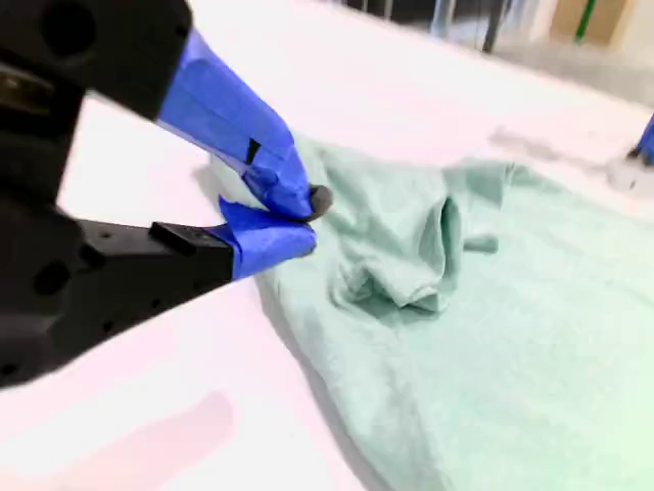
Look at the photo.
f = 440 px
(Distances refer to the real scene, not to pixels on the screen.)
**Question:** Can you estimate how far the spot at (122,389) is from the spot at (275,469)?
**Answer:** It's about 6.4 cm.

**Question:** Which is closest to the camera between the spot at (186,182) and the spot at (76,374)?
**Answer:** The spot at (76,374), by the look of it.

**Question:** Need to know the nearer one: the spot at (11,467) or the spot at (122,389).
**Answer:** Looks like the spot at (11,467).

**Question:** need distance the spot at (11,467) to the spot at (76,374)
**Answer:** I get 3.6 cm.

**Question:** In three-dimensional space, how far apart are the spot at (186,441) and the spot at (186,182)?
**Answer:** About 18.5 cm, straight-line.

**Question:** i need the depth for the spot at (196,402)
**Answer:** Roughly 16.3 cm from the viewpoint.

**Question:** What distance is the spot at (186,441) from the camera at?
**Answer:** 15.0 cm, roughly.

**Question:** camera to the spot at (275,469) distance pls
**Answer:** Approximately 14.7 cm.

